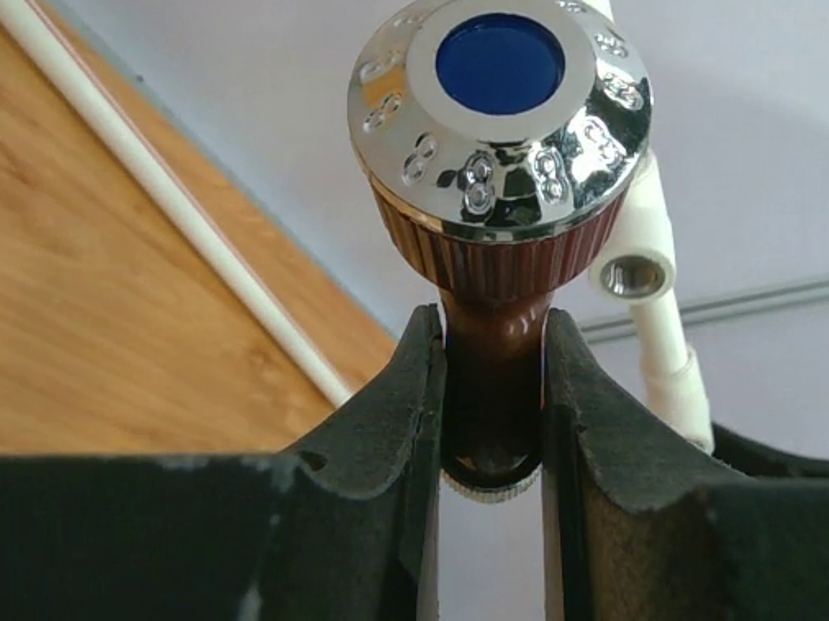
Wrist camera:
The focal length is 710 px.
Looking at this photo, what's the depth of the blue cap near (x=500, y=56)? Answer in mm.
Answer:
The camera is 94 mm from the blue cap near (x=500, y=56).
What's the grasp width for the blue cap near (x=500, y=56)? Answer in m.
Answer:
My estimate is 0.017 m.
